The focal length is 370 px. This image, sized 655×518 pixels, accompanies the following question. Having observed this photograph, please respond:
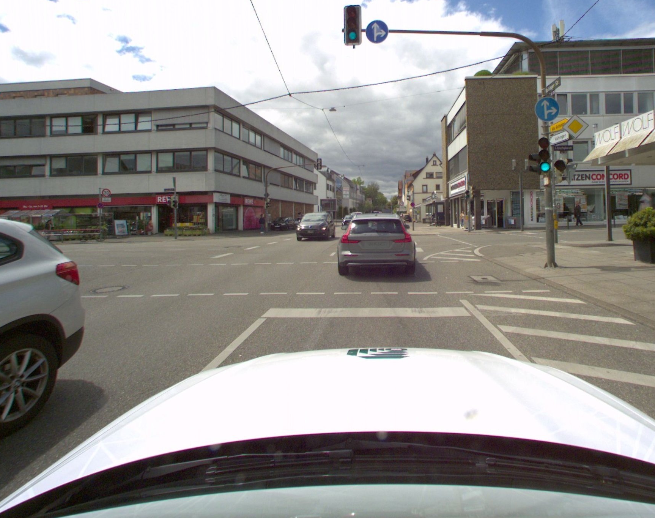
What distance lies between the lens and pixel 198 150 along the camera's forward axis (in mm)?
32351

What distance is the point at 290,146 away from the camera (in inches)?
1946

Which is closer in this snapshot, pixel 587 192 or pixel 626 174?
pixel 626 174

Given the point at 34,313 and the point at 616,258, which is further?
the point at 616,258

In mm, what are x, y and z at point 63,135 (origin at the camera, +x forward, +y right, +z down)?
(36890, -24692, -11705)

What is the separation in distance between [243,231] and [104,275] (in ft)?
112

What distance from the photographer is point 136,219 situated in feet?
128

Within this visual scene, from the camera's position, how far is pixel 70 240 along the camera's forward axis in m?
3.75

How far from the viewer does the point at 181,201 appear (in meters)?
32.7

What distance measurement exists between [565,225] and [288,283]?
956 inches

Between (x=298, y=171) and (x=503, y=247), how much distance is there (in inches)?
1701

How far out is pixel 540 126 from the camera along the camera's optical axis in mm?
23661

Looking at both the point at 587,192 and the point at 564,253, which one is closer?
the point at 564,253

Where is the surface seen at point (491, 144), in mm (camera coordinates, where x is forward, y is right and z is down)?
(24141, 11679, -7949)

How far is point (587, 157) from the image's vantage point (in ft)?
30.4

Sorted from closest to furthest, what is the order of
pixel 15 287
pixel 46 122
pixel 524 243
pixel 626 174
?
1. pixel 15 287
2. pixel 524 243
3. pixel 626 174
4. pixel 46 122

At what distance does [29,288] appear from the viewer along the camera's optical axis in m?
3.09

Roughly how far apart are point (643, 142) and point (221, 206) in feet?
106

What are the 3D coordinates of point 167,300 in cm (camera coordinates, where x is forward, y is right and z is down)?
(721, -284, 69)

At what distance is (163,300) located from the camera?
7180 millimetres

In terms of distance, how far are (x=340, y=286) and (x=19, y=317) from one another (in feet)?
17.4

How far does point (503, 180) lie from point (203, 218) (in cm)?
2466

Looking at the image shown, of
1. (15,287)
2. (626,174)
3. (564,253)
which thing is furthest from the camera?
(626,174)
